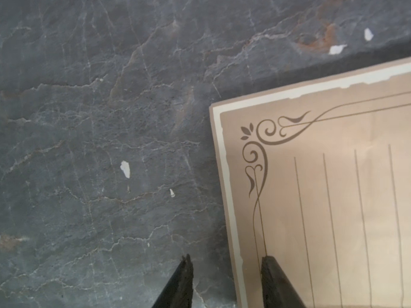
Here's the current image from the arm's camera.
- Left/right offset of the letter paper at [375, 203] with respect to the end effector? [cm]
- right 6.3 cm
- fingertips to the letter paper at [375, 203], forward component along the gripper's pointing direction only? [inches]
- 0.2 in
